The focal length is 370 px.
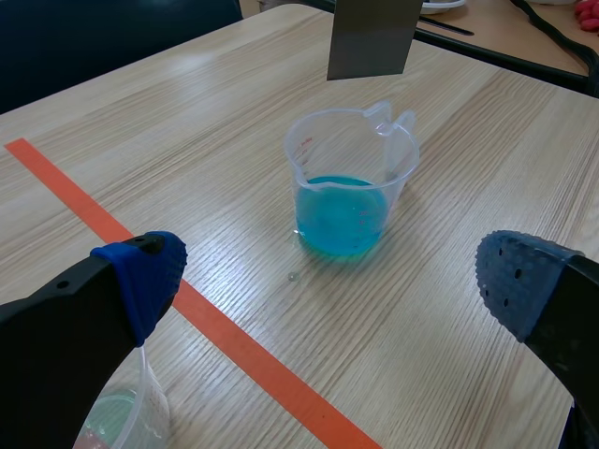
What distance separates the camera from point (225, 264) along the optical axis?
29.5 centimetres

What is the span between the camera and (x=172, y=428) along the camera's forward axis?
0.217m

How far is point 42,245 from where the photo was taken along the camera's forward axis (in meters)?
0.301

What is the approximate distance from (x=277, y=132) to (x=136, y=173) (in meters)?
0.155

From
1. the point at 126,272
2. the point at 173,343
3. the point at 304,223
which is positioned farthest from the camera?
the point at 304,223

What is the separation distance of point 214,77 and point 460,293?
40.6cm

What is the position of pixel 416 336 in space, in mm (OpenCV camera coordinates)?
(80, 74, 258)

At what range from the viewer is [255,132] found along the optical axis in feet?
1.347

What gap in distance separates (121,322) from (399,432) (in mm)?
192

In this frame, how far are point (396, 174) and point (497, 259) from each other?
0.641ft

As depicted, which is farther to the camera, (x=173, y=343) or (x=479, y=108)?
(x=479, y=108)

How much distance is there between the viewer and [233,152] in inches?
15.25

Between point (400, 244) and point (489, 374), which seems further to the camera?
point (400, 244)

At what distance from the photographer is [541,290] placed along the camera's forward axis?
8.4 centimetres

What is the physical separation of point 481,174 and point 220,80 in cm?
34.2

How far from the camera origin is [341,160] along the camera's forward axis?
1.050 ft

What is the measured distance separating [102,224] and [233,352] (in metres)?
0.169

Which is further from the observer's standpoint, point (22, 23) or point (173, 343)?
point (22, 23)

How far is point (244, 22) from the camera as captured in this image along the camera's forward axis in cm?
61.2

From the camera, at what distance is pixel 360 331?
26.0 cm

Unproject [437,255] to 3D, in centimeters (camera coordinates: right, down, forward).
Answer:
(11.2, 2.0, 30.4)

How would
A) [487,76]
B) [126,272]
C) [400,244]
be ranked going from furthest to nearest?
[487,76] > [400,244] > [126,272]

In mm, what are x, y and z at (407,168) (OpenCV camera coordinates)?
(74, -44, 259)
